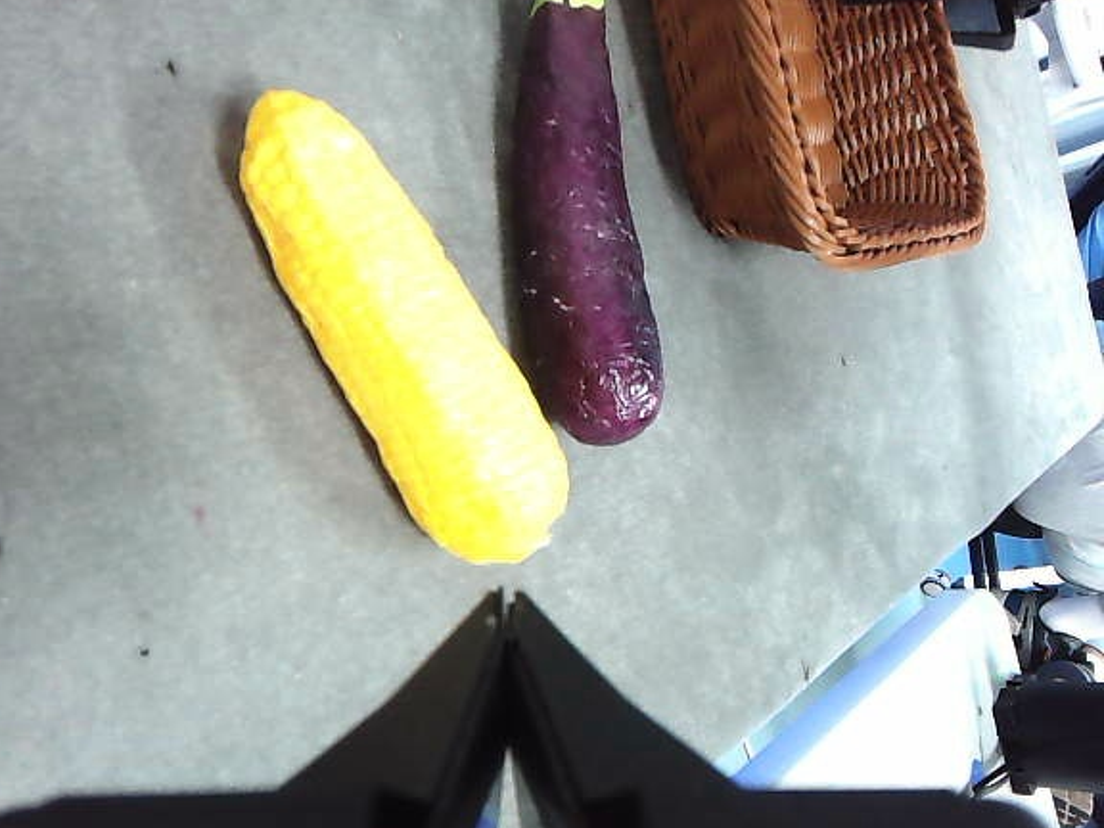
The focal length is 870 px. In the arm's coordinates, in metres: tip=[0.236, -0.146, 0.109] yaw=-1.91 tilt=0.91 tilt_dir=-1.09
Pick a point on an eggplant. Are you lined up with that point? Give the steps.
Eggplant: at (587, 311)
Spot straight below the gripper: (230, 641)
Gap right in the image ~ 0.091 m
Gap up in the image ~ 0.099 m
Image right, in the arm's axes = (cos(yaw), sin(yaw)) = (cos(-1.91), sin(-1.91)) = (-0.333, -0.943)
Image up, in the arm's axes = (-sin(yaw), cos(yaw)) = (0.943, -0.333)
Move = gap right * image right + gap up * image up = 0.091 * (-0.333, -0.943) + 0.099 * (0.943, -0.333) = (0.063, -0.119) m
Goal = tip + move = (0.236, -0.146) + (0.063, -0.119) = (0.299, -0.265) m
Distance to move = sqrt(0.063**2 + (-0.119)**2) = 0.135 m
Lined up (within 0.02 m)? 0.135 >= 0.02, so no
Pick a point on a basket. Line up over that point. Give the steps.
Basket: at (825, 119)
Spot straight below the gripper: (230, 641)
Gap right in the image ~ 0.280 m
Gap up in the image ~ 0.259 m
Image right, in the arm's axes = (cos(yaw), sin(yaw)) = (cos(-1.91), sin(-1.91)) = (-0.333, -0.943)
Image up, in the arm's axes = (-sin(yaw), cos(yaw)) = (0.943, -0.333)
Move = gap right * image right + gap up * image up = 0.280 * (-0.333, -0.943) + 0.259 * (0.943, -0.333) = (0.151, -0.350) m
Goal = tip + move = (0.236, -0.146) + (0.151, -0.350) = (0.387, -0.496) m
Distance to move = sqrt(0.151**2 + (-0.350)**2) = 0.381 m
Lined up before the move (within 0.02 m)? 0.381 >= 0.02, so no
